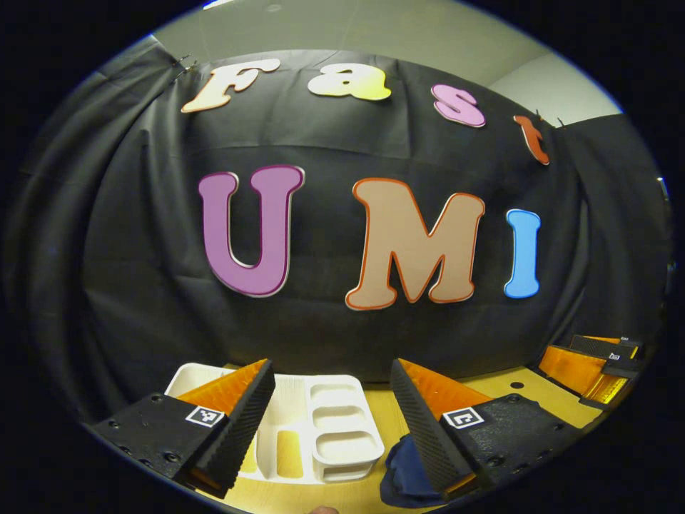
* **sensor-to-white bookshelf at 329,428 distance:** 25 cm.
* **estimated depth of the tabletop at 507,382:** 51 cm.
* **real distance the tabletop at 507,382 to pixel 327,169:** 92 cm.
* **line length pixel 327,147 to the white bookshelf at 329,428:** 61 cm.
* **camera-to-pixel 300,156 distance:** 45 cm.
